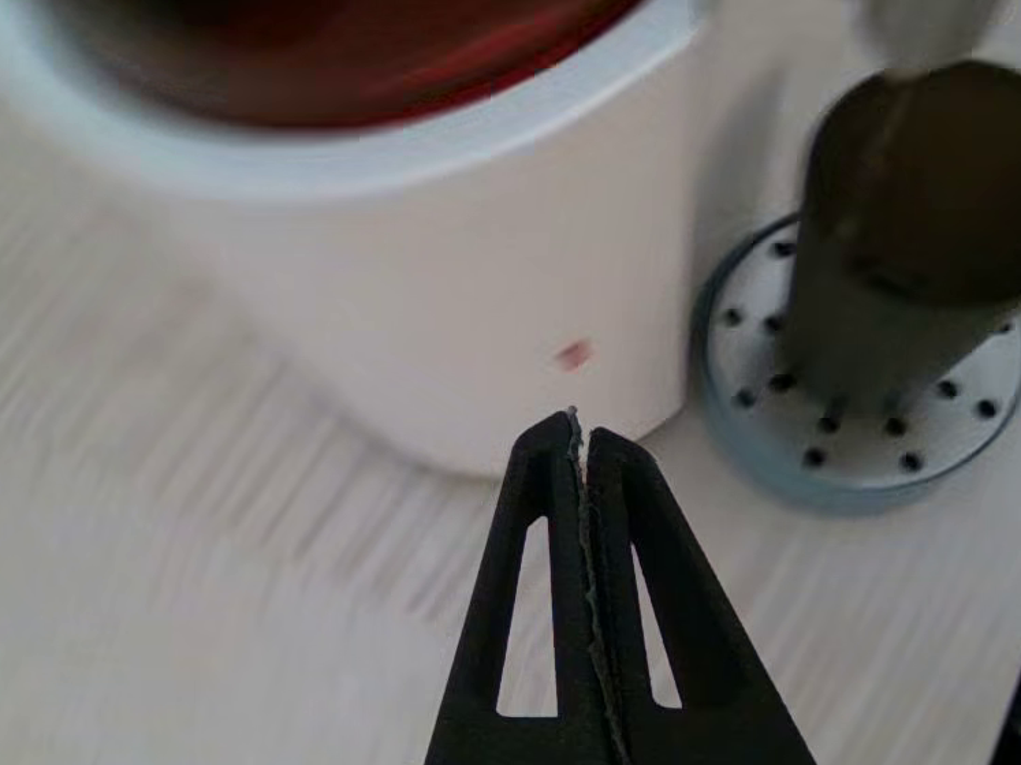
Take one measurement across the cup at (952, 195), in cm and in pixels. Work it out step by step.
Real span ~ 10.0 cm
Endpoints: (917, 389), (977, 61)
Span in pixels = sqrt((977 - 917)**2 + (389 - 61)**2) = 333 px
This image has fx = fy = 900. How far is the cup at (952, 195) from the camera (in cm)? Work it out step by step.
Distance = focal length * real span / span in pixels = 900 * 10.0 / 333 = 27.0 cm
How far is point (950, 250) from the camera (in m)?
0.246
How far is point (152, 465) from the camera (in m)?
0.447
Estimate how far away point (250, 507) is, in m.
0.431
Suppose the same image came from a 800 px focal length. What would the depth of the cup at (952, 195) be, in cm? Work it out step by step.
Distance = focal length * real span / span in pixels = 800 * 10.0 / 333 = 24.0 cm
